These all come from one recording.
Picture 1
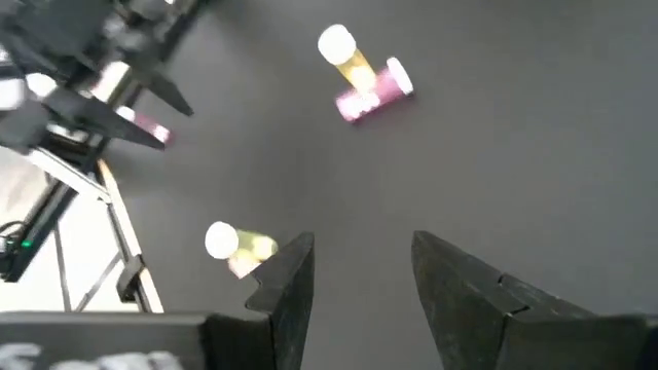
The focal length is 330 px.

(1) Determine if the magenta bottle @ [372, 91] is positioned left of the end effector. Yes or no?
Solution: No.
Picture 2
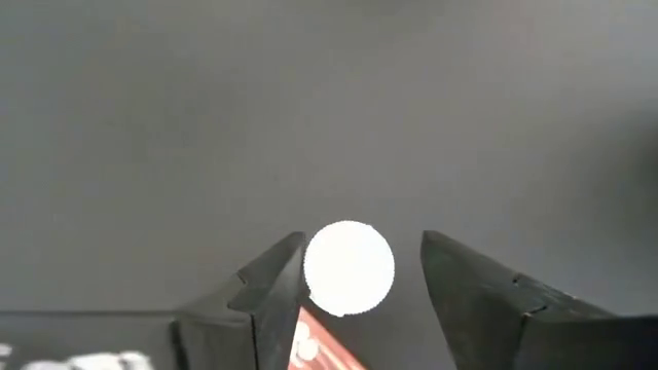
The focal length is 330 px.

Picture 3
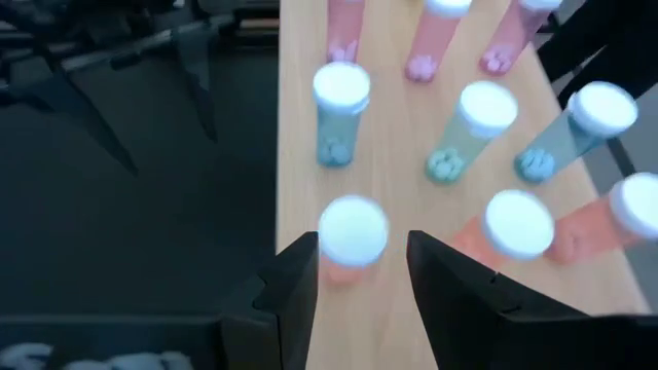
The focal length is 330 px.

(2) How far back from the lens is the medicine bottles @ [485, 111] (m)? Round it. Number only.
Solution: 0.16
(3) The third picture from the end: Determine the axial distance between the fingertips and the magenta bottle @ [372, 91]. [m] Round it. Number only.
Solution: 0.20
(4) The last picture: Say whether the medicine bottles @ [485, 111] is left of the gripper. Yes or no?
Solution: No.
